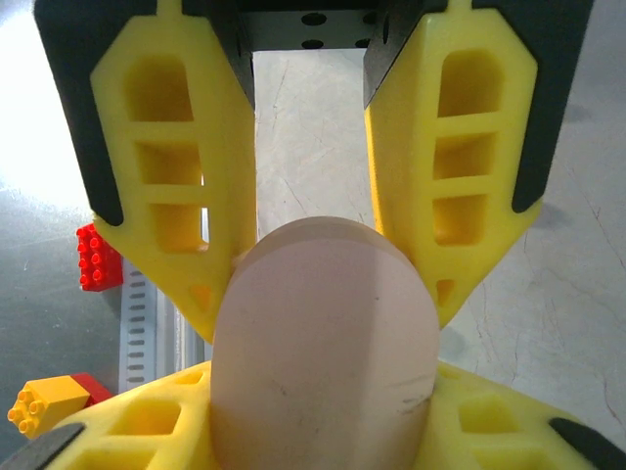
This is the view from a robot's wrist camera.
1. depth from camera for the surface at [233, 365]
67 millimeters
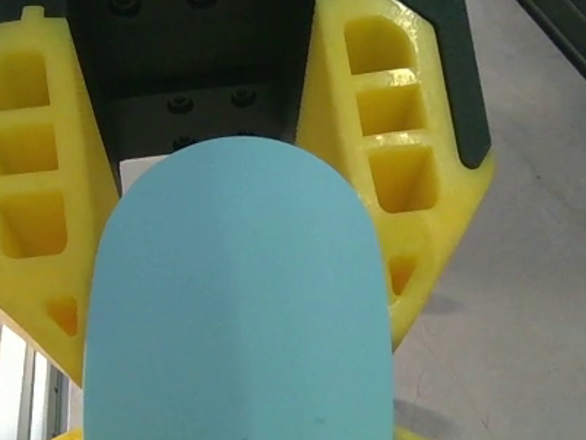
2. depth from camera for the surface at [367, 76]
97 millimeters
